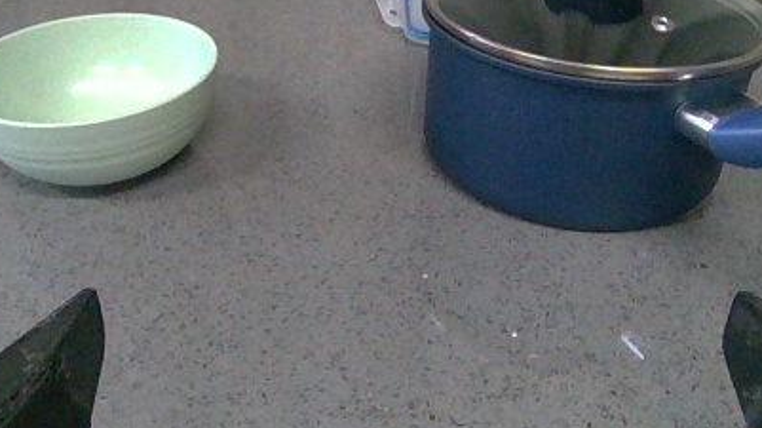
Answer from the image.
(1) how far till the fingertips are even with the long handle at column 747, row 132
[A] 0.36 metres
[B] 0.18 metres
Solution: [B]
(2) L/R offset to the long handle at column 747, row 132 from the tips?
[A] right: 0.15 metres
[B] left: 0.15 metres
Solution: [A]
(3) to reach the green bowl at column 94, row 97 do the jaws go right?
[A] Yes
[B] No
Solution: [B]
(4) How much approach distance remains between the fingertips and the green bowl at column 94, row 97?
[A] 0.52 metres
[B] 0.33 metres
[C] 0.21 metres
[D] 0.82 metres
Solution: [B]
